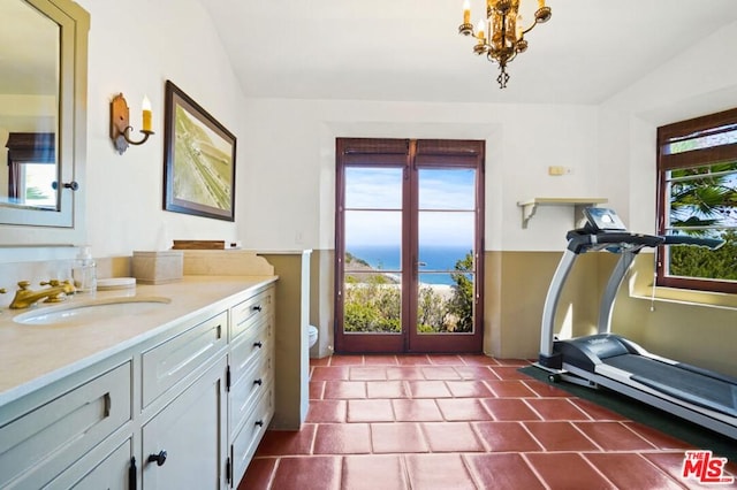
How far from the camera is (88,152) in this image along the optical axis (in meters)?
1.47

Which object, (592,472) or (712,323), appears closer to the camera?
(592,472)

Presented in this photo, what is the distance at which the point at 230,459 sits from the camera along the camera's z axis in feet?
4.77

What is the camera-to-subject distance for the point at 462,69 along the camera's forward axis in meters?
3.15

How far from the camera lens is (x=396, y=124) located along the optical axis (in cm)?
361

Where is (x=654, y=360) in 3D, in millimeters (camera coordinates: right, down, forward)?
(2204, 891, 2773)

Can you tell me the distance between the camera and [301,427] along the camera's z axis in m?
2.21

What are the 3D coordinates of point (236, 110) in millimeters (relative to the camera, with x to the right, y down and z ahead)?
(-1196, -1217, 3266)

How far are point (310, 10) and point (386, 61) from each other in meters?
0.75

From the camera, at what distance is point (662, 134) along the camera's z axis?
10.8ft

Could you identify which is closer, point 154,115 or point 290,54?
point 154,115

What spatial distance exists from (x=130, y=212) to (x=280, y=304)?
904 mm

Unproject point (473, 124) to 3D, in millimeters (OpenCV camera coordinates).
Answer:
(1060, -1211, 3623)

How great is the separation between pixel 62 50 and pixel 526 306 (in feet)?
12.5

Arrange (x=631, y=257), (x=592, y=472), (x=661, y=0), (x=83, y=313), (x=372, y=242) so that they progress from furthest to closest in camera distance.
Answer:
(x=372, y=242) > (x=631, y=257) > (x=661, y=0) > (x=592, y=472) > (x=83, y=313)

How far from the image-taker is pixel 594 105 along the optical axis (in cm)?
362

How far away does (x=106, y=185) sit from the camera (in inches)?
62.6

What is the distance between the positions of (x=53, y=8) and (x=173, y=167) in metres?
0.96

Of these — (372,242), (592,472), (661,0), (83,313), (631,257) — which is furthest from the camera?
(372,242)

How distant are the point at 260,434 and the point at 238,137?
2.55 meters

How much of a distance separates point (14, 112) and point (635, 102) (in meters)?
4.20

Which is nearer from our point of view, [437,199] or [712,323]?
[712,323]

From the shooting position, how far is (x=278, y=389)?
218 centimetres
